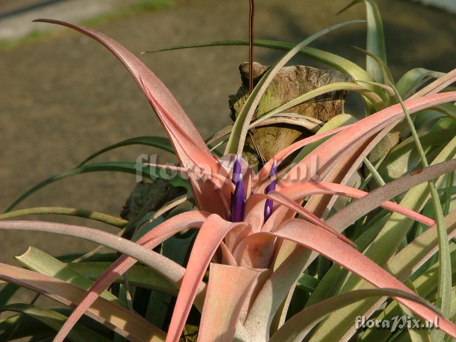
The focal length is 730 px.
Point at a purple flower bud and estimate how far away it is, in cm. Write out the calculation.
Location: (238, 192)
Edge pixels: (237, 156), (238, 221)
Size in pixels = sqrt((238 - 237)**2 + (221 - 156)**2) = 65 px
True size ~ 3.1 cm
Distance from the camera = focal length * true size / size in pixels = 730 * 3.1 / 65 = 34.8 cm
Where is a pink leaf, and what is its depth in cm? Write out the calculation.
Location: (165, 114)
Edge pixels: (57, 20), (221, 213)
Size in pixels = sqrt((221 - 57)**2 + (213 - 20)**2) = 253 px
True size ~ 12.7 cm
Distance from the camera = focal length * true size / size in pixels = 730 * 12.7 / 253 = 36.6 cm
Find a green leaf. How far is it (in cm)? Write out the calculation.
Location: (304, 52)
Edge pixels: (151, 52), (382, 92)
Size in pixels = sqrt((382 - 151)**2 + (92 - 52)**2) = 234 px
True size ~ 15.1 cm
Distance from the camera = focal length * true size / size in pixels = 730 * 15.1 / 234 = 47.1 cm
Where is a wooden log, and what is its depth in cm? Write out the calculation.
Location: (281, 95)
Edge pixels: (245, 143), (342, 73)
Size in pixels = sqrt((342 - 245)**2 + (143 - 73)**2) = 120 px
True size ~ 7.5 cm
Distance from the camera = focal length * true size / size in pixels = 730 * 7.5 / 120 = 45.6 cm
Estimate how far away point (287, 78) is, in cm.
45.6
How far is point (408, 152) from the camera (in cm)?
45.3
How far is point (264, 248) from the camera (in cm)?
35.3
